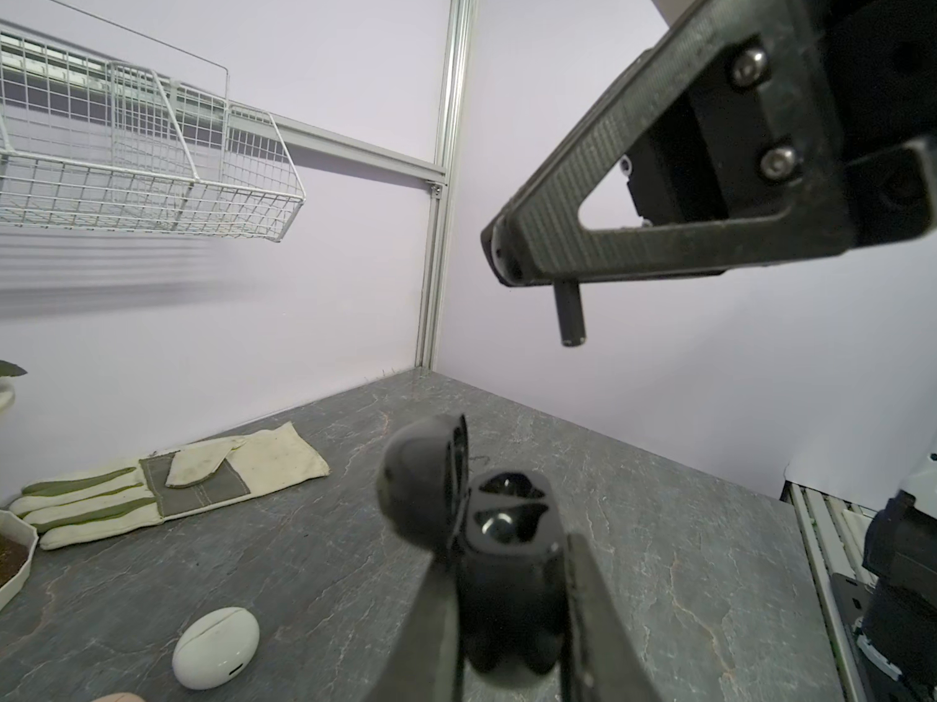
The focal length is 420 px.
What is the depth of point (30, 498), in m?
0.39
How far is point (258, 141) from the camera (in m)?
0.54
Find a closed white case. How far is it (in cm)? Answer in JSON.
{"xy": [214, 647], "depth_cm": 28.3}
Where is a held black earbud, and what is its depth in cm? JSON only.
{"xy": [571, 319], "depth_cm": 9.8}
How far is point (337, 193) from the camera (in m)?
0.69
